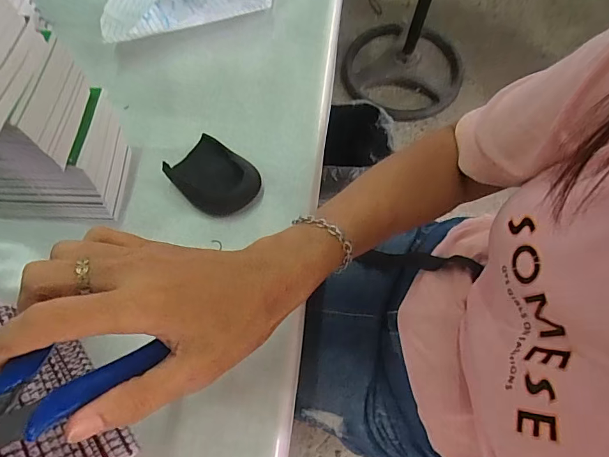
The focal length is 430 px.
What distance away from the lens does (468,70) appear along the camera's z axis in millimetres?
1384

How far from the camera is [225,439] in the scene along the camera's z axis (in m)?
0.352

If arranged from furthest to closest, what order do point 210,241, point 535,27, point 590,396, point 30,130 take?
point 535,27
point 210,241
point 30,130
point 590,396

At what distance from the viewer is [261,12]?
1.636 ft

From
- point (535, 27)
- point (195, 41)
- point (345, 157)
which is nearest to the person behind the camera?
point (195, 41)

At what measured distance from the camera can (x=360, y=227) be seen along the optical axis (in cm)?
30.2

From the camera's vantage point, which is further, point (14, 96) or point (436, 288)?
point (436, 288)

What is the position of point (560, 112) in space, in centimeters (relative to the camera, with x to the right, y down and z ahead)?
(15.5, -7.1, 26.9)

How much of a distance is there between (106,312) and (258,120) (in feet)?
1.037

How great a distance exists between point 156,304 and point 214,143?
0.827ft

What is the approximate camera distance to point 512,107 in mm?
316

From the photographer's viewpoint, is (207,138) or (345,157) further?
(345,157)

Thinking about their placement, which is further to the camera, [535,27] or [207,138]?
[535,27]

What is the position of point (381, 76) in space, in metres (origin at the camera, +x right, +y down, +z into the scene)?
(0.246, -0.489, 1.396)

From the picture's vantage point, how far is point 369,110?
3.327 ft

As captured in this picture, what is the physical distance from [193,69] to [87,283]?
34.9 centimetres

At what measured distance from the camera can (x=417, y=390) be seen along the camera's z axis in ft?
1.425

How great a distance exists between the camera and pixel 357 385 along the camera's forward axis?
0.527 meters

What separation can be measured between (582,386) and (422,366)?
0.662ft

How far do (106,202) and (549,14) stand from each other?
155.1 centimetres

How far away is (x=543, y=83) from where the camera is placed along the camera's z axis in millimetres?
299

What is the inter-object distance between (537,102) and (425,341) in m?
0.246

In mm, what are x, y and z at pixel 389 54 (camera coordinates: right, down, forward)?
(273, -561, 1397)
